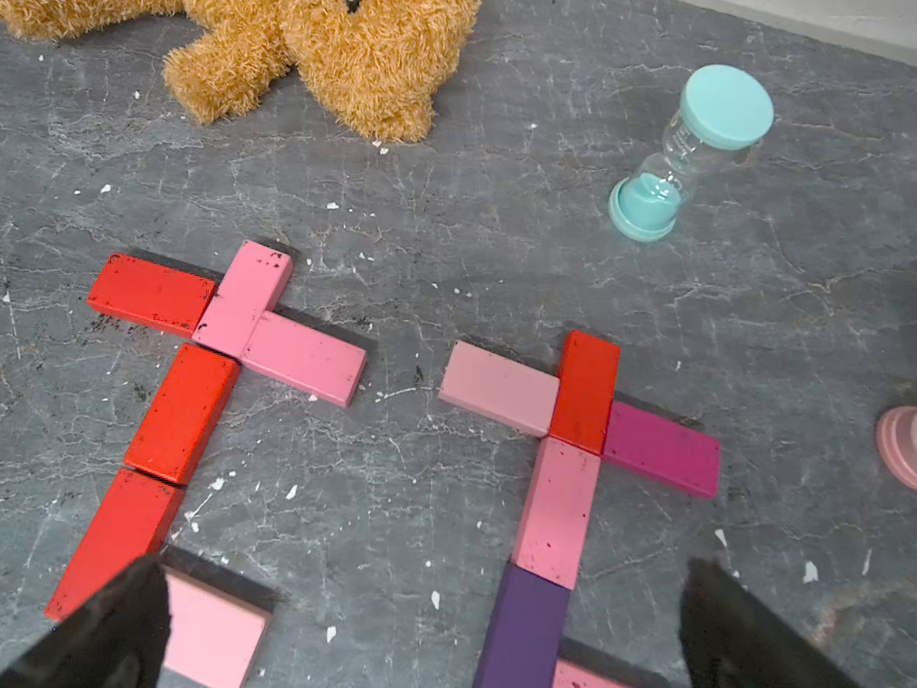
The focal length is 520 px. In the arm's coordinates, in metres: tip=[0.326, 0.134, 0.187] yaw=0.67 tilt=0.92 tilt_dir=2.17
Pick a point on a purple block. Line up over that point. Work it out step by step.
Purple block: at (519, 648)
Where the gripper would land: (401, 567)
Gap right in the image: about 0.053 m
Gap up in the image: about -0.029 m
Image right, in the arm's axes = (cos(yaw), sin(yaw)) = (cos(0.67), sin(0.67)) = (0.784, 0.621)
Image up, in the arm's axes = (-sin(yaw), cos(yaw)) = (-0.621, 0.784)
Move = gap right * image right + gap up * image up = 0.053 * (0.784, 0.621) + (-0.029) * (-0.621, 0.784) = (0.060, 0.010) m
Target = tip + move = (0.326, 0.134) + (0.060, 0.010) = (0.386, 0.144) m
Distance to move = sqrt(0.060^2 + 0.010^2) = 0.061 m
Already lined up (within 0.02 m)? 0.061 >= 0.02, so no
